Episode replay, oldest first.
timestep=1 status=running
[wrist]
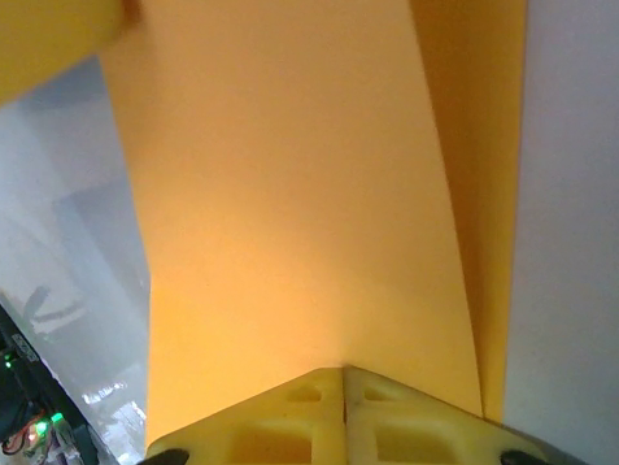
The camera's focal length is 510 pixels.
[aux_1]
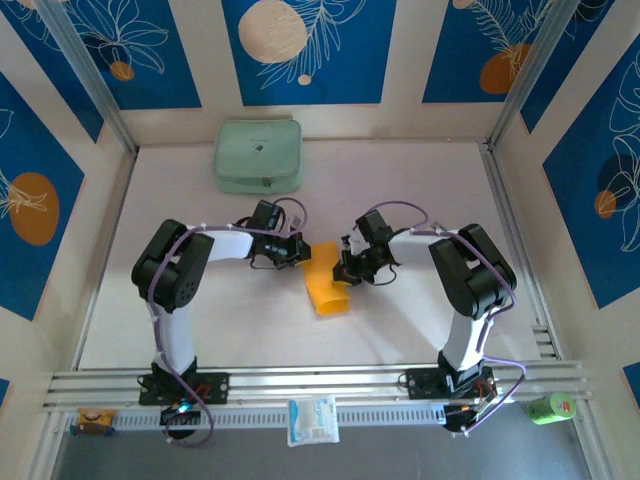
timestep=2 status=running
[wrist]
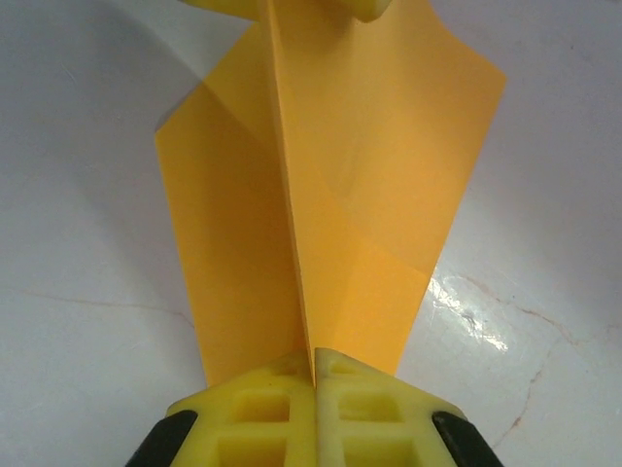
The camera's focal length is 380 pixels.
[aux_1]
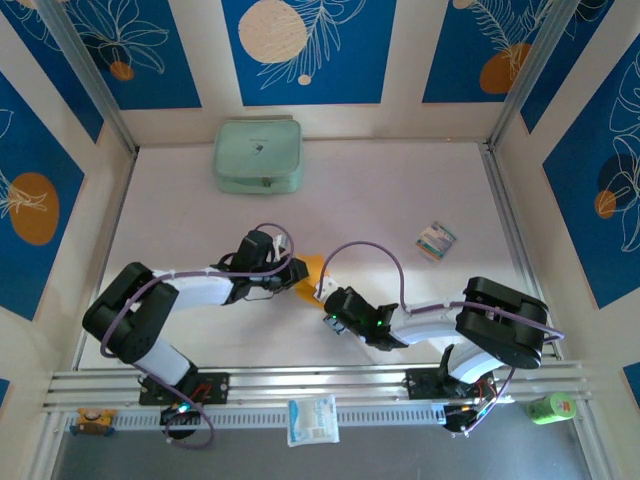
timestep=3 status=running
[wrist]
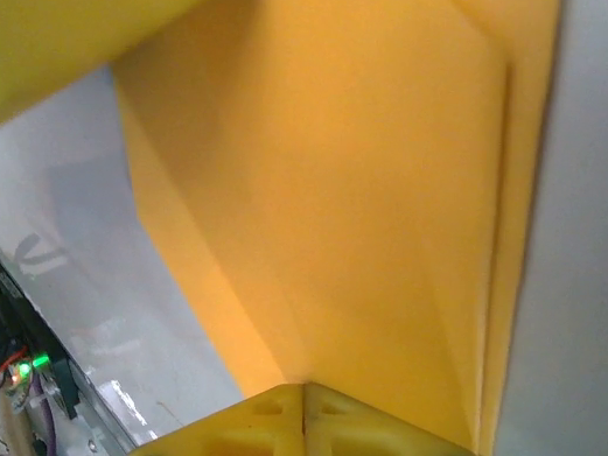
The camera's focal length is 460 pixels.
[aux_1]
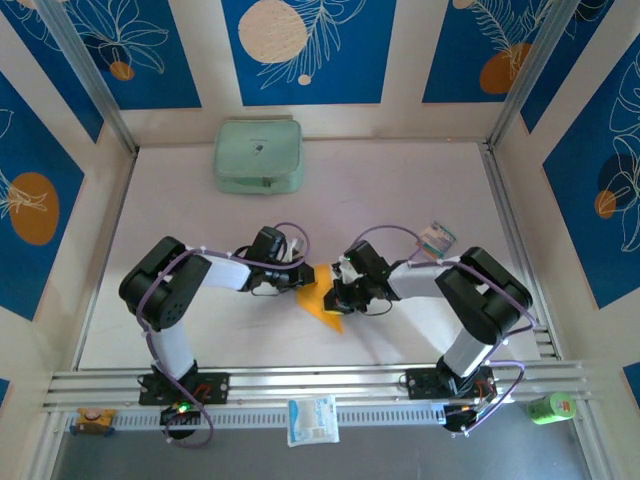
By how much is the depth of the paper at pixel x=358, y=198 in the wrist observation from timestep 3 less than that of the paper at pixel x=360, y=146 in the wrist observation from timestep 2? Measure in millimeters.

64 mm

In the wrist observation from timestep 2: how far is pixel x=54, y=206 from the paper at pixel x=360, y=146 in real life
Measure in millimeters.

94 mm

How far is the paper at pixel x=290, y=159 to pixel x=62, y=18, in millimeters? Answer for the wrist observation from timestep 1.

44 mm

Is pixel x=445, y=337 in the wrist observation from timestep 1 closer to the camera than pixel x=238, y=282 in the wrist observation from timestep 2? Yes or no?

yes

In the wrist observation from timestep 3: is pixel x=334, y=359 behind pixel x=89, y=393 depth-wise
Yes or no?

no

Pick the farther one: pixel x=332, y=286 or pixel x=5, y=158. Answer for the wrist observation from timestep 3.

pixel x=5, y=158

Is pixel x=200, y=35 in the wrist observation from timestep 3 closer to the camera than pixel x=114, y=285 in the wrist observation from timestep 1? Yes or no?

yes

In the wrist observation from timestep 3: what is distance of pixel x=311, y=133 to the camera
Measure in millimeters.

69 mm

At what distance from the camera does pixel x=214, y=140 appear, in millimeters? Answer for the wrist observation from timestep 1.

95 mm

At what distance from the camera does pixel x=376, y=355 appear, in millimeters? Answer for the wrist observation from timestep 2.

111 mm

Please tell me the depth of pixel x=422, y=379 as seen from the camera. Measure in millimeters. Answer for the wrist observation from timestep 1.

79 mm

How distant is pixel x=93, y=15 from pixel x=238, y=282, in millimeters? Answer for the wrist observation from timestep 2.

104 mm

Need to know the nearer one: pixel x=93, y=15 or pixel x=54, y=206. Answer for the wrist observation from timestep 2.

pixel x=54, y=206

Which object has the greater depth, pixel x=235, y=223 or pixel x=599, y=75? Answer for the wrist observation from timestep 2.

pixel x=599, y=75

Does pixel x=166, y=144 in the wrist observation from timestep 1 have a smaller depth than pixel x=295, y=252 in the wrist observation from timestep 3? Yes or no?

no

